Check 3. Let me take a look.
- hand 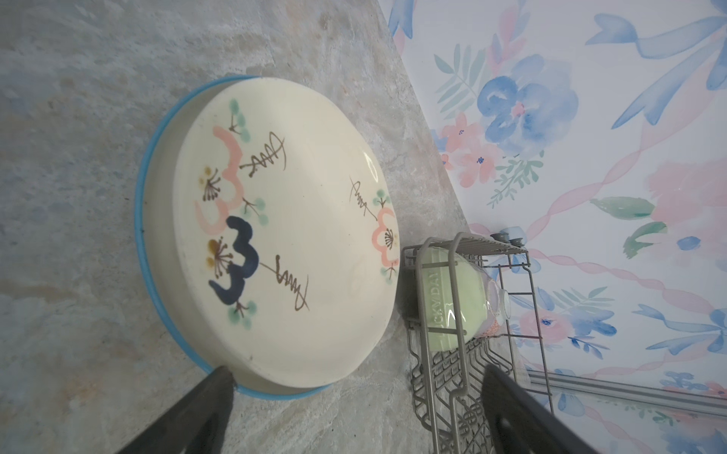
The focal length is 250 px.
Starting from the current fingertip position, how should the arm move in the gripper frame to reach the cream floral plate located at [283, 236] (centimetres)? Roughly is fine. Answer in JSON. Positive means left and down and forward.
{"left_cm": 5, "down_cm": -1, "forward_cm": 9}
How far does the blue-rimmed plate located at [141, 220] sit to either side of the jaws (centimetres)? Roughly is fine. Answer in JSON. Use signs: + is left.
{"left_cm": 9}
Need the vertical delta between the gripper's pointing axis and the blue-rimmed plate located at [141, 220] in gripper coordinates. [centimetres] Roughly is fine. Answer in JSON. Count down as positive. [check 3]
{"down_cm": -4}
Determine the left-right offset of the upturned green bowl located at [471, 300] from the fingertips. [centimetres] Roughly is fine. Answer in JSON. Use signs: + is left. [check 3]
{"left_cm": -12}
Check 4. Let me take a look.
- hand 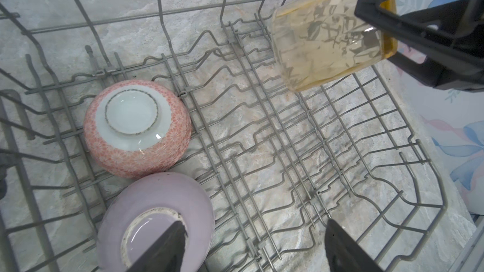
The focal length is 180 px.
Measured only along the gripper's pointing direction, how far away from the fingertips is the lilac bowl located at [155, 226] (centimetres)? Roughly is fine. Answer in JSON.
{"result_cm": 5}
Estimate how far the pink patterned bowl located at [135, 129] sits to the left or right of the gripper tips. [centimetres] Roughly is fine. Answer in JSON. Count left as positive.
{"left_cm": 12}
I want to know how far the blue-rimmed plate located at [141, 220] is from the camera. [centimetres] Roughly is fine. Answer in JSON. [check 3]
{"result_cm": 11}
